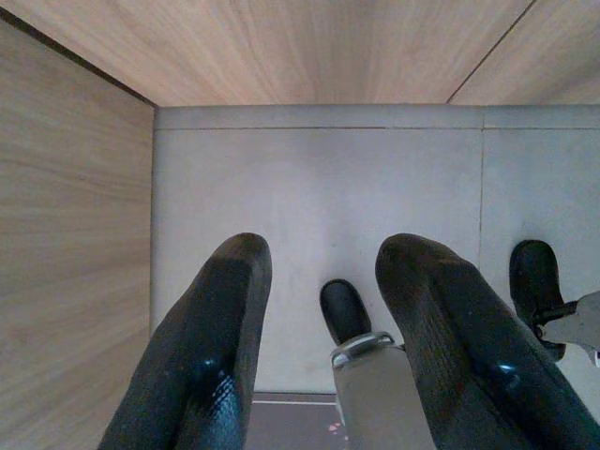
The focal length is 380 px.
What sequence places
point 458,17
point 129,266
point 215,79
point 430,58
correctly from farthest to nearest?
point 129,266
point 215,79
point 430,58
point 458,17

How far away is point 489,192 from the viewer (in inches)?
25.28

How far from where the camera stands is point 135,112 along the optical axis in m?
0.613

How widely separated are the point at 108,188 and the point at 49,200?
117 mm

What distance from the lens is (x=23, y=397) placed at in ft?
1.354

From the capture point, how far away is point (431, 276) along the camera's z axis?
0.073 m

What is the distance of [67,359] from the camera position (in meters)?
0.478

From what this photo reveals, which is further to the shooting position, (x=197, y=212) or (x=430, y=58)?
(x=197, y=212)

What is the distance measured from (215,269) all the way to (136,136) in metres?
0.625

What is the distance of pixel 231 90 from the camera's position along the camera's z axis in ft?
1.898

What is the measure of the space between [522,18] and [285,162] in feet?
1.343

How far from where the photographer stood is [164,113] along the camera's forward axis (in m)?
0.691

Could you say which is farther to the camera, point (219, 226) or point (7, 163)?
point (219, 226)

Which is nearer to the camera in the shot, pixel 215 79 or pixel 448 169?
pixel 215 79

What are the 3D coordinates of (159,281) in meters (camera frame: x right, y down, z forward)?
(-0.264, 0.108, 0.700)

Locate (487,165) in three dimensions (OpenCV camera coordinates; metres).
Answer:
(0.315, -0.098, 0.642)

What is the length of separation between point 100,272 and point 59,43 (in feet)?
0.979

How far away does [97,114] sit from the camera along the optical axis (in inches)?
20.38

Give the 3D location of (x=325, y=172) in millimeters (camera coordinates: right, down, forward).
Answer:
(41, -88, 670)

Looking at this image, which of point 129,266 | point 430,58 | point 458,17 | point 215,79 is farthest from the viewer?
point 129,266

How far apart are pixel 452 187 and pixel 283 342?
403 mm

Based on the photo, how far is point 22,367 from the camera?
0.411 meters

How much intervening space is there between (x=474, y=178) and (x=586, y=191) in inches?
7.03
